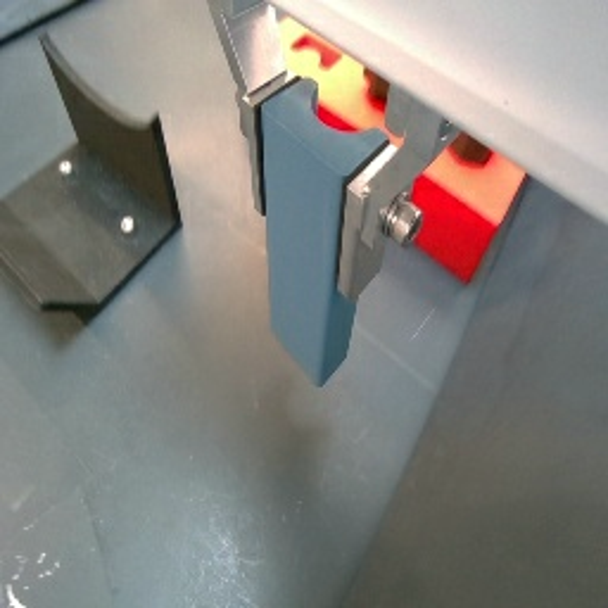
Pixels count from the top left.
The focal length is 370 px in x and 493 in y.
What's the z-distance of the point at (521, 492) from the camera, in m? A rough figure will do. 0.16 meters
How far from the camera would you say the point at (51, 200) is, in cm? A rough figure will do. 29 centimeters
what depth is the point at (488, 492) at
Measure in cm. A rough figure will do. 17 centimeters
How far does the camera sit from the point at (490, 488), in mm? 171 millimeters
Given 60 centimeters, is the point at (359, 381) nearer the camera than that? Yes
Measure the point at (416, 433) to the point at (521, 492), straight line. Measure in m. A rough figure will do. 0.07 meters
